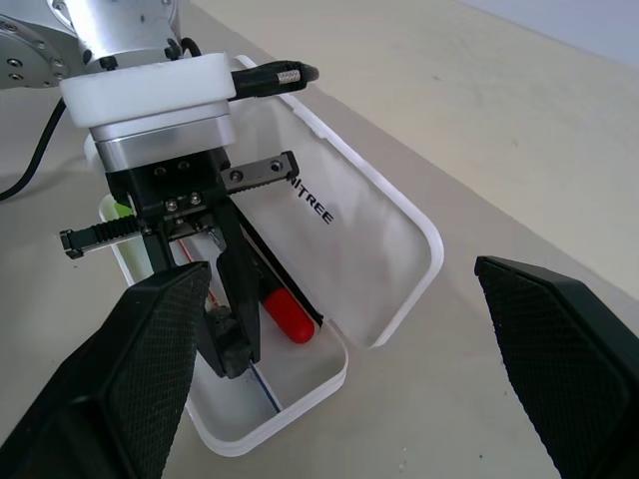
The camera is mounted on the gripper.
Depth of the surface at [198, 113] from the viewer? No need to be exact. -> It's about 0.14 m away.
Depth reading at the surface at [113, 46]? No need to be exact. -> Depth: 0.16 m.
Depth of the red marker at pixel [287, 315] from the viewer? No need to be exact. -> It's roughly 0.23 m from the lens.
So how far away from us is the surface at [129, 89] in this picture? No need to be exact. -> Roughly 0.12 m.
Which of the surface at [162, 402] and the surface at [97, 16] is the camera farther from? -> The surface at [97, 16] is deeper.
What's the distance from my viewpoint to the surface at [354, 307]? No need to be exact. -> I'd say 0.21 m.
